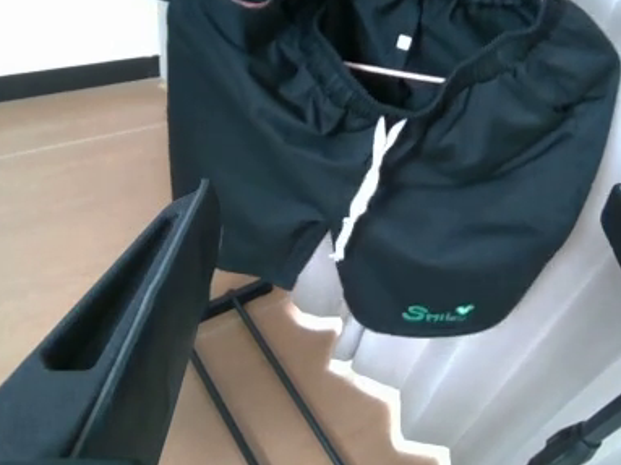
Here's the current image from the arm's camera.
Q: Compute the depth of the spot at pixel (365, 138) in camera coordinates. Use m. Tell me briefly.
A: It's 0.55m away.
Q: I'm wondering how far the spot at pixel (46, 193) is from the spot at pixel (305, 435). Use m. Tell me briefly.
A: Straight line: 1.07m.
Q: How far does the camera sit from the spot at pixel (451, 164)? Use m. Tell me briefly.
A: 0.57m, roughly.
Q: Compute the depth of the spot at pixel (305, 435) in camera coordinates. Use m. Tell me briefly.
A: Approximately 1.29m.
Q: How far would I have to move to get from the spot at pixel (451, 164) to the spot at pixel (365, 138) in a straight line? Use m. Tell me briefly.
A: Around 0.10m.
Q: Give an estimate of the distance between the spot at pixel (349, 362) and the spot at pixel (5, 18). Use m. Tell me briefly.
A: I'd say 1.56m.
